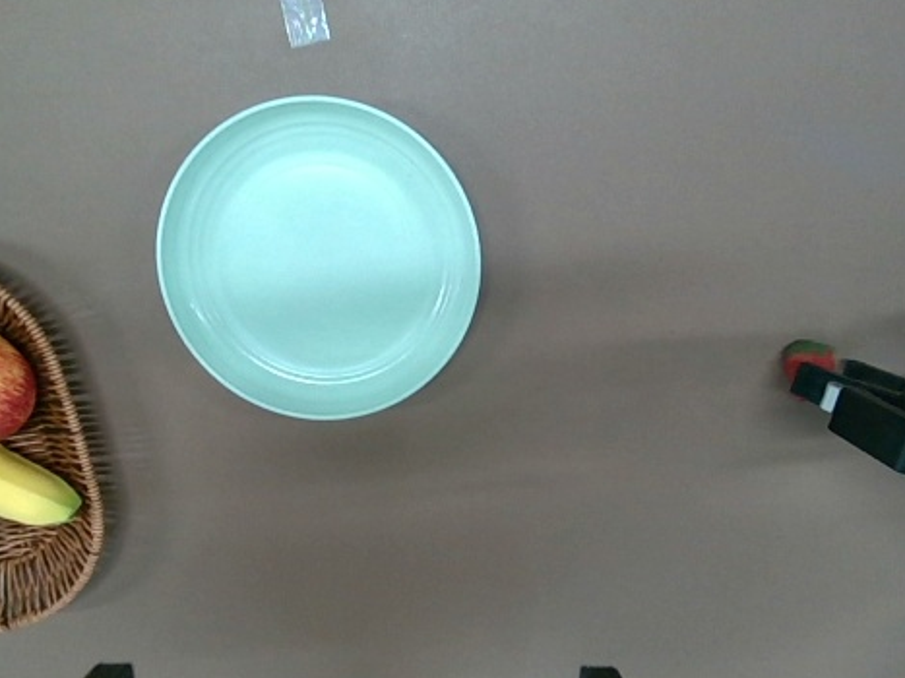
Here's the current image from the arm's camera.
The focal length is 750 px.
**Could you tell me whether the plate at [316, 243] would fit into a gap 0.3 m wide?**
yes

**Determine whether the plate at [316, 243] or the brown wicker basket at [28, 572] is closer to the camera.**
the plate

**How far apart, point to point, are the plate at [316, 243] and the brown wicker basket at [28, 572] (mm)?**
around 323 mm

